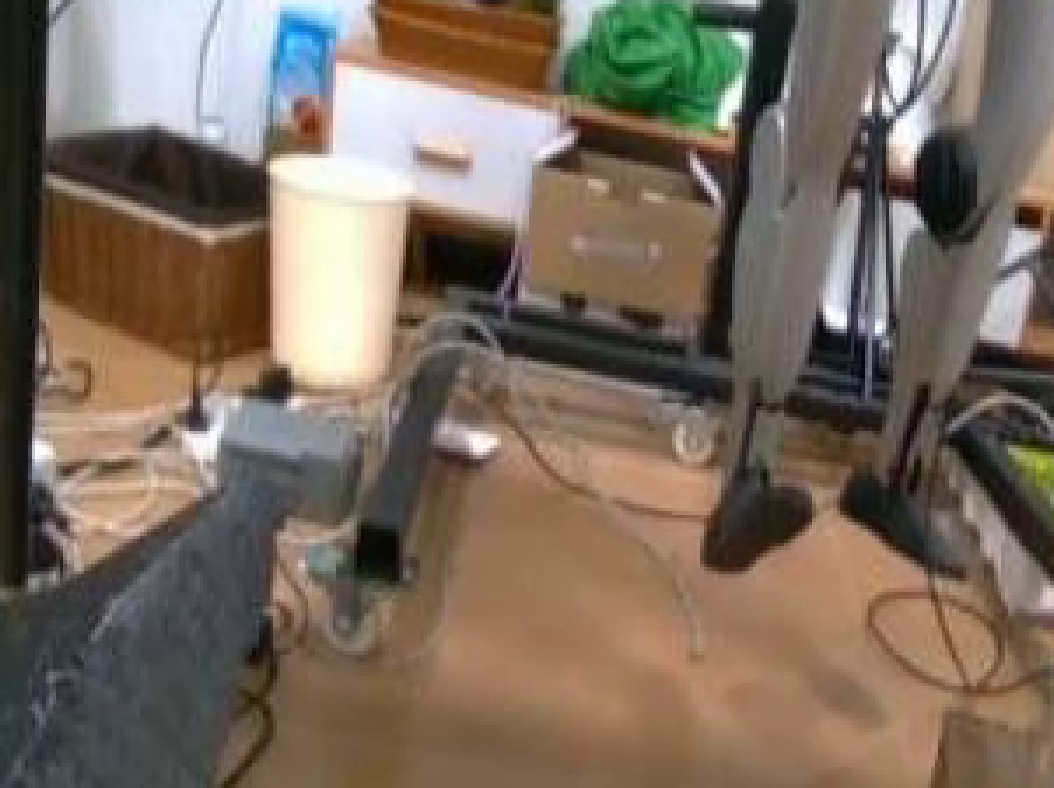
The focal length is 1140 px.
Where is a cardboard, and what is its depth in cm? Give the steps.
Pixel: (625, 232)
Edges: (530, 212), (711, 254)
Apparent span = sqrt((711 - 530)^2 + (254 - 212)^2) = 186 px
Physical span: about 34.4 cm
Distance from the camera = focal length * physical span / apparent span = 1140 * 34.4 / 186 = 210.8 cm
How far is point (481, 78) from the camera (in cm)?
226.7
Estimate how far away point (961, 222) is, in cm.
127.6
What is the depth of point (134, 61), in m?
2.533
